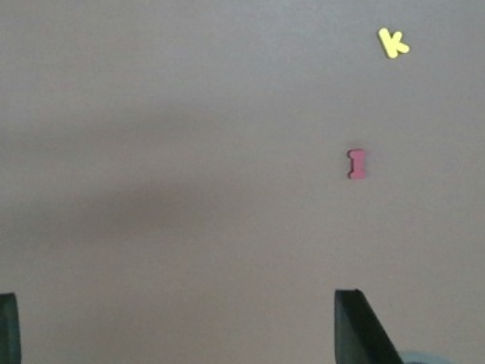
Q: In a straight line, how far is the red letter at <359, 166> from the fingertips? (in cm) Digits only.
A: 44.9
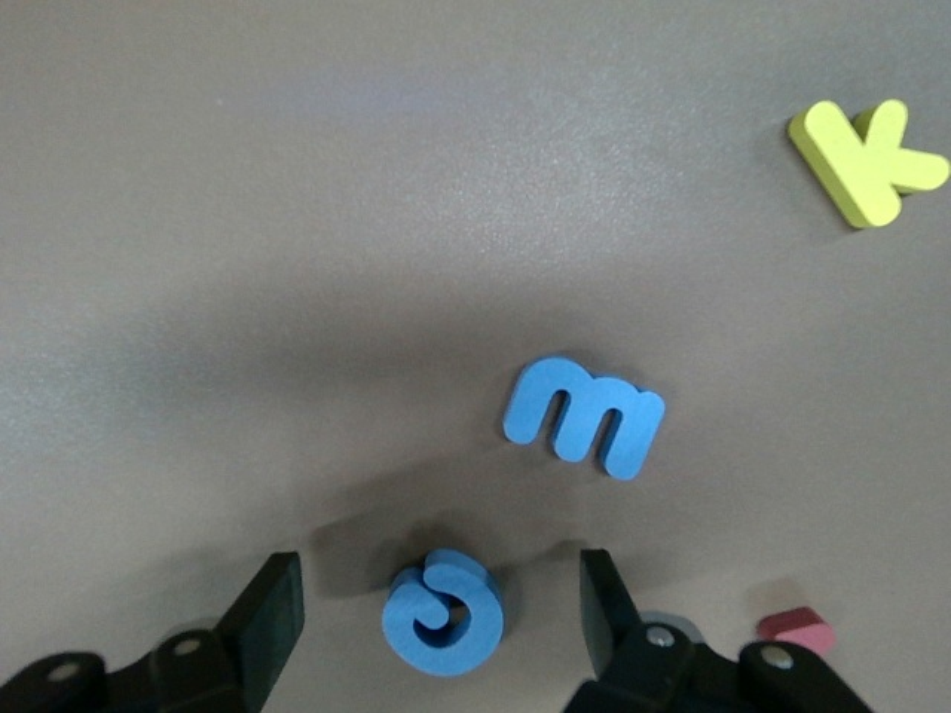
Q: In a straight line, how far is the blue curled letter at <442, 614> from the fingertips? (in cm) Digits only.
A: 1.5
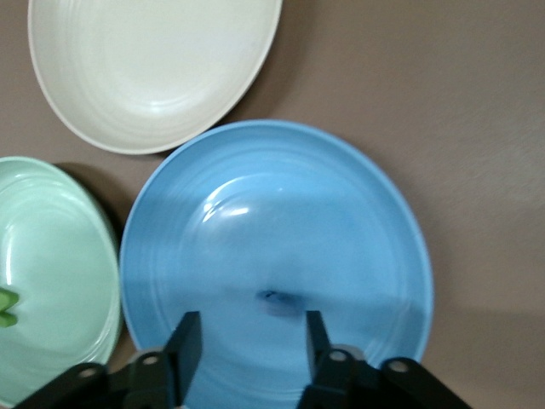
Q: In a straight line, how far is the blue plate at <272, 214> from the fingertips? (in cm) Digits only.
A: 7.8
